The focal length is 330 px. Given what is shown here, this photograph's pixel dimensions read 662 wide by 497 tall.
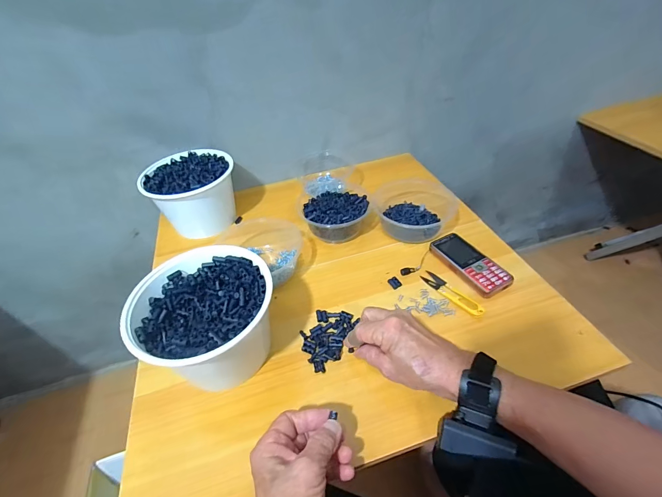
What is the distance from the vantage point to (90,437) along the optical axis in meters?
0.869

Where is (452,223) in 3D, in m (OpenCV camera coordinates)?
(0.228, -0.046, 0.623)

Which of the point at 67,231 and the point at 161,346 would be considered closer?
the point at 161,346

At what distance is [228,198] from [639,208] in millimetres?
1337

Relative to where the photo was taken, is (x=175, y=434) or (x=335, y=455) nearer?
(x=335, y=455)

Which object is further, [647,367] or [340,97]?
[647,367]

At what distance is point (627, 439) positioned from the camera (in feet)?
0.863

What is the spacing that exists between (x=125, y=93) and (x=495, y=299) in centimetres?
69.6

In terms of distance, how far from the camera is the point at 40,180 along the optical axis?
2.090 feet

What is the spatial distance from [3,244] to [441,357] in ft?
2.944

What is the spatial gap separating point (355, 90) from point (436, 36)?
19.1 cm

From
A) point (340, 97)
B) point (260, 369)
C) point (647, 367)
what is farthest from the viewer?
point (647, 367)

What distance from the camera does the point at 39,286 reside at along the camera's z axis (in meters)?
0.790

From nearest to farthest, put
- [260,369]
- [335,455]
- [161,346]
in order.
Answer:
[335,455]
[161,346]
[260,369]

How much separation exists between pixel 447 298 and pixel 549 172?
0.831 m

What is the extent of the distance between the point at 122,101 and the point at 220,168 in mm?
197

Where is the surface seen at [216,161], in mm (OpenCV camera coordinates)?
(-221, -167, 642)

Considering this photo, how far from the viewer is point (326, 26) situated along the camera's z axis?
58.6cm

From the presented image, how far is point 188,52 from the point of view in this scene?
55.9 cm

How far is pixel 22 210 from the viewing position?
670 millimetres

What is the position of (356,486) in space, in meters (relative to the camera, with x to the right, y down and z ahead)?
(0.057, 0.528, 0.735)

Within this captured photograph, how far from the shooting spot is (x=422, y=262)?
0.548 meters

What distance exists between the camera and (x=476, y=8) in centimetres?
65.1
